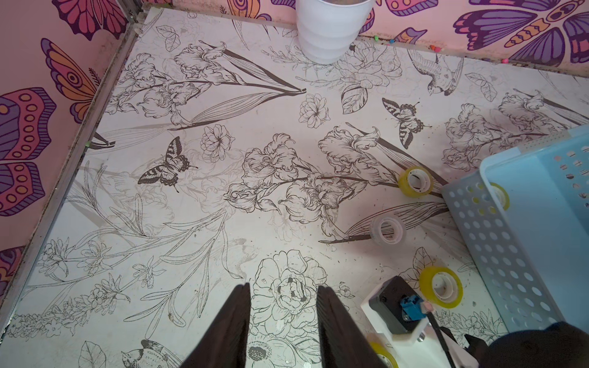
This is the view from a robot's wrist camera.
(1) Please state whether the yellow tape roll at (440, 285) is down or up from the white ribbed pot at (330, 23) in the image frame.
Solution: down
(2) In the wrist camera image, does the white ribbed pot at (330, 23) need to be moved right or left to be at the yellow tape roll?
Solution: right
